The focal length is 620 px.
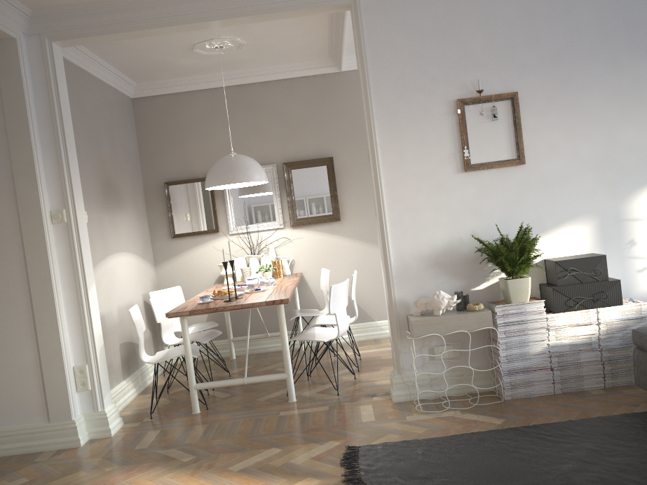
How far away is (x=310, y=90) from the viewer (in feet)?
20.2

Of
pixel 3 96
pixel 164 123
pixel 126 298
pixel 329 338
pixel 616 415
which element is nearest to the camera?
pixel 616 415

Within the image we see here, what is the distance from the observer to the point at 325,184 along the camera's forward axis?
617cm

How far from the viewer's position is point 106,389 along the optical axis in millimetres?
4215

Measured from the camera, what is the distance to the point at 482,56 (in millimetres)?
4013

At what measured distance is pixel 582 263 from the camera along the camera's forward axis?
3.86 metres

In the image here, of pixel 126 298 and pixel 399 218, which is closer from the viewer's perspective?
pixel 399 218

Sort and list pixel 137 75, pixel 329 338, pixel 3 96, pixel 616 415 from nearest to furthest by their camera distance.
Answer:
pixel 616 415 → pixel 3 96 → pixel 329 338 → pixel 137 75

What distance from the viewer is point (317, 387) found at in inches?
184

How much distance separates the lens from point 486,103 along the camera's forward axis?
403 centimetres

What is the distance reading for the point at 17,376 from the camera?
4.00 m

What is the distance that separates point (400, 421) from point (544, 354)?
99 centimetres

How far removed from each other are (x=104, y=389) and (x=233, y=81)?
327cm

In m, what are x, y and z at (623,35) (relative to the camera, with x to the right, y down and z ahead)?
(1.93, -1.33, 4.00)

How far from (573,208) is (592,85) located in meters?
0.80

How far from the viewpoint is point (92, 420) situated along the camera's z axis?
4109 millimetres

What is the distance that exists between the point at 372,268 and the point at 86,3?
3.50 meters

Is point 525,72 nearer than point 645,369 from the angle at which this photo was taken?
No

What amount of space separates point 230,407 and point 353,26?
2.75 m

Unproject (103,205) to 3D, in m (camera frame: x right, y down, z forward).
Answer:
(-1.78, -0.30, 5.02)

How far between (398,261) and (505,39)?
1.58m

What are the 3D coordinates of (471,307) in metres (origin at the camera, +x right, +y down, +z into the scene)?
(0.91, 0.40, 3.82)

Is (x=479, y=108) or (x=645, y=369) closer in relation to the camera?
(x=645, y=369)
